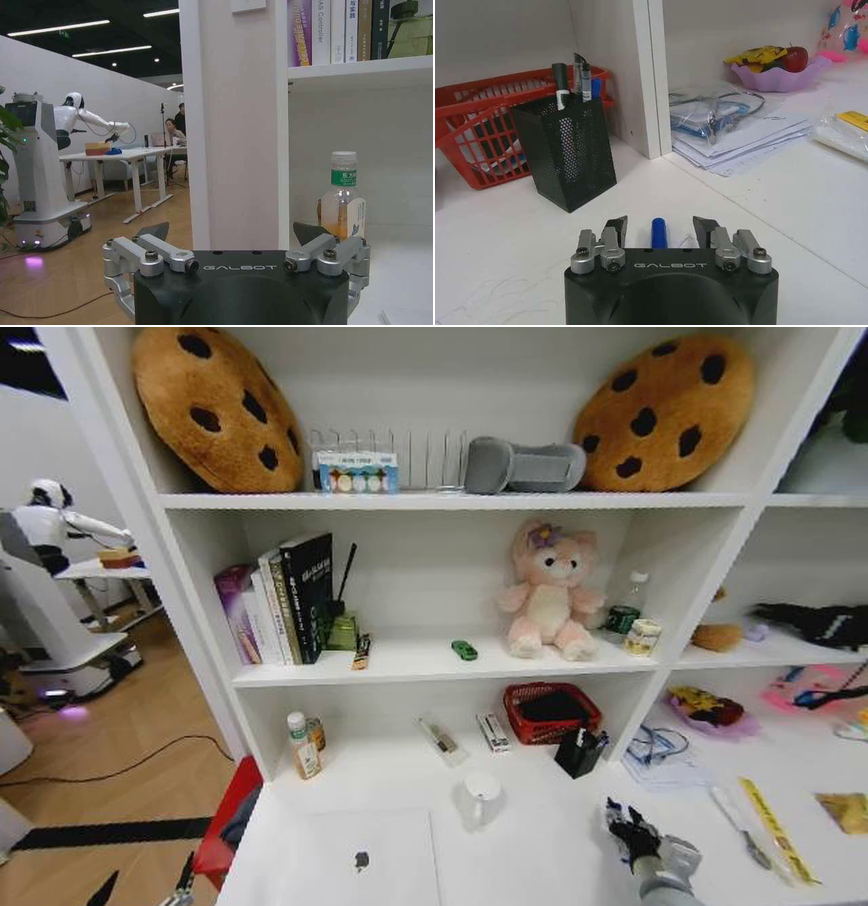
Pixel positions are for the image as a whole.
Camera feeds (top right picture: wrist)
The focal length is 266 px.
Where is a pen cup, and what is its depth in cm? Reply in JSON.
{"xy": [566, 153], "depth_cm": 26.3}
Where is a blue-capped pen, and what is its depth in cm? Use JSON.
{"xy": [658, 231], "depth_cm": 22.7}
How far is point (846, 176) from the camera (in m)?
0.294
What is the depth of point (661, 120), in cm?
35.8
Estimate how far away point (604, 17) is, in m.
0.351
